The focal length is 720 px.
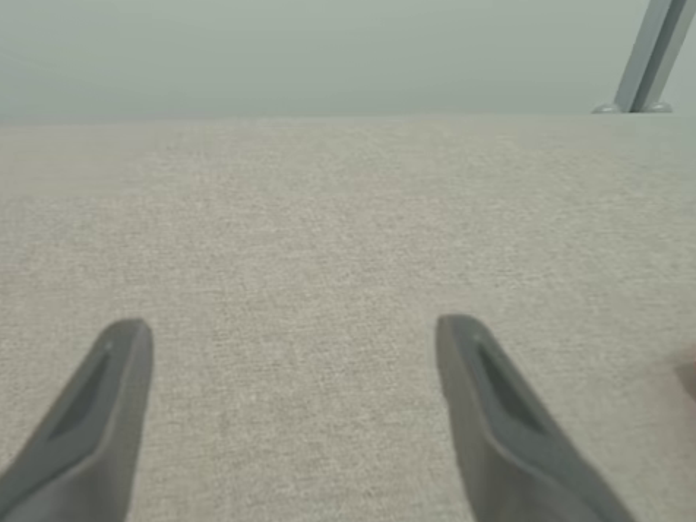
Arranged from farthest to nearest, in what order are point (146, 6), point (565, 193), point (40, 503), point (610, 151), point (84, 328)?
point (146, 6) → point (610, 151) → point (565, 193) → point (84, 328) → point (40, 503)

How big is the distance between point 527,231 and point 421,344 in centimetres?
9.8

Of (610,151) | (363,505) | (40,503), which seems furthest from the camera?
(610,151)

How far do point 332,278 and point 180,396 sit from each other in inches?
3.11

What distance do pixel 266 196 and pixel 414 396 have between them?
12.8cm

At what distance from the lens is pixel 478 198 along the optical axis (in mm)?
341

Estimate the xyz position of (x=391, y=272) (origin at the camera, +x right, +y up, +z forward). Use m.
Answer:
(0.016, -0.005, 0.281)

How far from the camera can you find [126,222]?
291mm

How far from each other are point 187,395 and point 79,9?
460 millimetres

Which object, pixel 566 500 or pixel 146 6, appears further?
pixel 146 6

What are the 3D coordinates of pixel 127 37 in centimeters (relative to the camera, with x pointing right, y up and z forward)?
(-18.7, 18.9, 59.4)

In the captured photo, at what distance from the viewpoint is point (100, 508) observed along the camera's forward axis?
0.078 metres

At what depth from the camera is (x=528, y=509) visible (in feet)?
0.244

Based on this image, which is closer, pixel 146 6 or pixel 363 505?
pixel 363 505

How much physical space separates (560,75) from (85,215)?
1.928 feet

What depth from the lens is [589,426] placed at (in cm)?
23.1

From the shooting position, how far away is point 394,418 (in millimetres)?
222

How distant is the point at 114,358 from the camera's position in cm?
8.9

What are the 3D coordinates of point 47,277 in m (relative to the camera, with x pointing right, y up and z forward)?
(-0.110, -0.006, 0.258)

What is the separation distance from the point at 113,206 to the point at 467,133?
0.205m

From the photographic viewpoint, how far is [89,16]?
0.574 meters

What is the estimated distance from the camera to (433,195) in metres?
0.337
